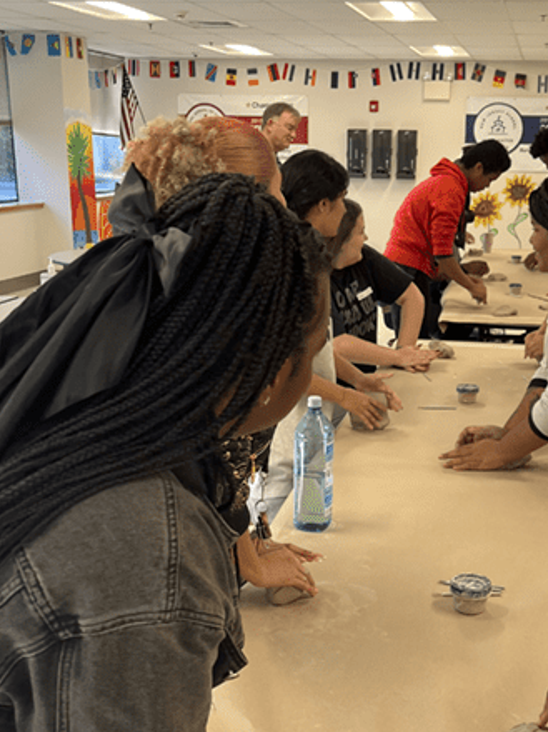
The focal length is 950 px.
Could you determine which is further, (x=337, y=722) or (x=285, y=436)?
(x=285, y=436)

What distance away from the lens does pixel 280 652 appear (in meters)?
1.35

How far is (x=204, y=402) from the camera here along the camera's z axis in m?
0.77

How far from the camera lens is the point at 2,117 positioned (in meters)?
11.3

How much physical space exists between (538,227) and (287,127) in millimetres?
2764

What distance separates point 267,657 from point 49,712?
67 cm

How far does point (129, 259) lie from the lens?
2.62ft

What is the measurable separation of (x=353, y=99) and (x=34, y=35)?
4252 millimetres

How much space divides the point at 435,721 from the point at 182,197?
0.72 m

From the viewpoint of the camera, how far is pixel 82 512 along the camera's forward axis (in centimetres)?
71

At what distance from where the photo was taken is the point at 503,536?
179 cm

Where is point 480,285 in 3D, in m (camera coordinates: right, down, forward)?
(1.07, -0.41, 4.93)

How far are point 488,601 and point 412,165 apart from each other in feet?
39.7

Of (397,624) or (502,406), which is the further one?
(502,406)

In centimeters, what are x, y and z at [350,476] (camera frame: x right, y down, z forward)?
(17, 25, 214)

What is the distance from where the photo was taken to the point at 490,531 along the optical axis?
1.81m

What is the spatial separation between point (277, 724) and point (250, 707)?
0.05 metres

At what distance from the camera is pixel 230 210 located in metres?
0.83

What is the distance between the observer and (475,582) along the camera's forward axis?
147cm

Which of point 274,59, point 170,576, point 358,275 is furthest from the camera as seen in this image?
point 274,59

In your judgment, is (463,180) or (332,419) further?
(463,180)

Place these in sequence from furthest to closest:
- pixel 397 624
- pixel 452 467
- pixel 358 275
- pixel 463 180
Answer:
pixel 463 180, pixel 358 275, pixel 452 467, pixel 397 624

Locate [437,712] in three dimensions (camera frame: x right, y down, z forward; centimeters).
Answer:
(21, 45, 119)
